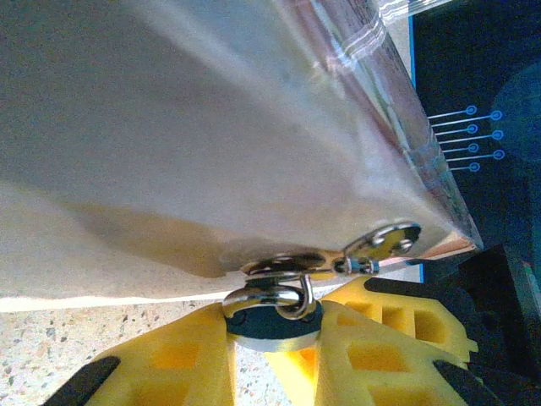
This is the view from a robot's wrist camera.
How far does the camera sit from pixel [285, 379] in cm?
11.5 cm
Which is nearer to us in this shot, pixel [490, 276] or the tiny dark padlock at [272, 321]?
the tiny dark padlock at [272, 321]
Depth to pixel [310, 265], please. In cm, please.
8.1 cm
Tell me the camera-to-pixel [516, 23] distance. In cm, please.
59.4 cm
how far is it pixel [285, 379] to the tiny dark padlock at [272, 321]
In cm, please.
4.7 cm
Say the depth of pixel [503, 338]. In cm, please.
11.8 cm
